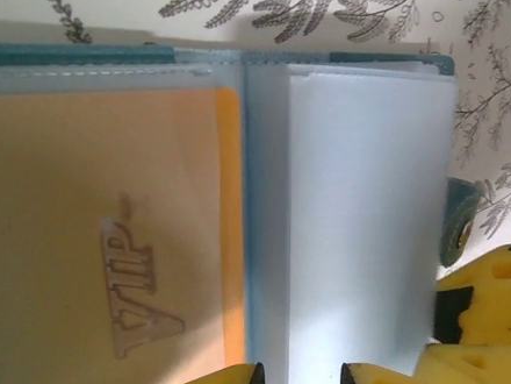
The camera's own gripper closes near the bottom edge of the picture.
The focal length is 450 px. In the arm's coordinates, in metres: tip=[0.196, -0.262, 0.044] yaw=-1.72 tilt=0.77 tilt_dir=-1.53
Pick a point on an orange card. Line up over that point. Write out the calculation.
Orange card: pixel (58, 276)
Where the gripper would land: (236, 337)
Gap right in the image ~ -0.037 m
Gap up in the image ~ 0.029 m
Image right, in the arm's axes = (cos(yaw), sin(yaw)) = (cos(-1.72), sin(-1.72)) = (-0.149, -0.989)
Image up, in the arm's axes = (-sin(yaw), cos(yaw)) = (0.989, -0.149)
Move = gap right * image right + gap up * image up = -0.037 * (-0.149, -0.989) + 0.029 * (0.989, -0.149) = (0.034, 0.032) m
New position = tip + move = (0.196, -0.262) + (0.034, 0.032) = (0.230, -0.230) m
Distance to move = sqrt(0.034**2 + 0.032**2) = 0.047 m
Already lined up (within 0.02 m)? 0.047 >= 0.02, so no
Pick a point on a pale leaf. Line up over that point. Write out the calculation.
Pale leaf: pixel (367, 204)
Where the gripper would land: (236, 337)
Gap right in the image ~ 0.028 m
Gap up in the image ~ 0.030 m
Image right, in the arm's axes = (cos(yaw), sin(yaw)) = (cos(-1.72), sin(-1.72)) = (-0.149, -0.989)
Image up, in the arm's axes = (-sin(yaw), cos(yaw)) = (0.989, -0.149)
Move = gap right * image right + gap up * image up = 0.028 * (-0.149, -0.989) + 0.030 * (0.989, -0.149) = (0.025, -0.032) m
New position = tip + move = (0.196, -0.262) + (0.025, -0.032) = (0.221, -0.294) m
Distance to move = sqrt(0.025**2 + (-0.032)**2) = 0.041 m
Already lined up (within 0.02 m)? 0.041 >= 0.02, so no
